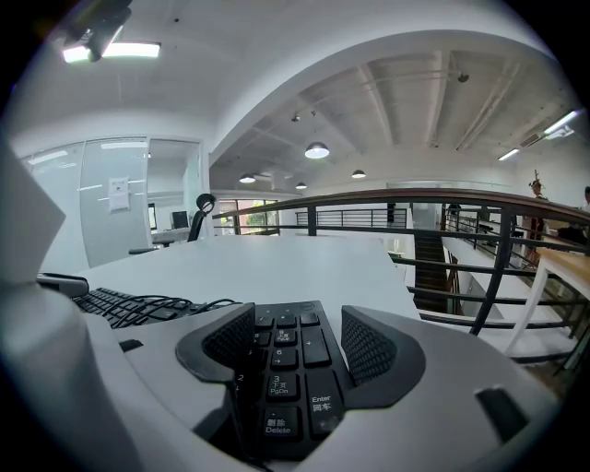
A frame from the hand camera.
1. Please determine whether the spot at pixel (x=311, y=220) is closer to the camera than the spot at pixel (x=390, y=147). Answer yes or no.
yes
2. Distance of the spot at pixel (x=406, y=149) relative to the spot at pixel (x=247, y=169)?
6.35 meters
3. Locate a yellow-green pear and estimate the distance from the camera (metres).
no yellow-green pear in this image
